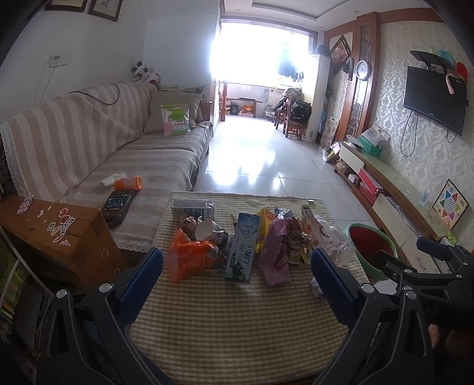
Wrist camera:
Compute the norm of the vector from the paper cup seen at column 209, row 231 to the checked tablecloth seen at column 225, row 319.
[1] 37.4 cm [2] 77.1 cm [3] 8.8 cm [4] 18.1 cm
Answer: 4
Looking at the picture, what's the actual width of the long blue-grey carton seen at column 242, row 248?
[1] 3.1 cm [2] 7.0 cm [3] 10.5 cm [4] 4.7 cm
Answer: 4
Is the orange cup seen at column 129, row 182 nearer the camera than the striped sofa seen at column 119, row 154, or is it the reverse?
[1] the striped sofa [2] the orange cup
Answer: 2
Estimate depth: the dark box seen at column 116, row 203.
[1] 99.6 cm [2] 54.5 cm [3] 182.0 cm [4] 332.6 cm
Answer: 2
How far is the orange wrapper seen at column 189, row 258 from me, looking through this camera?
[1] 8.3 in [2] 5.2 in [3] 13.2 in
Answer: 3
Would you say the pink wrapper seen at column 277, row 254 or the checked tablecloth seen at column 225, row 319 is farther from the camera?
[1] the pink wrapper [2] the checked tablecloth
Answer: 1
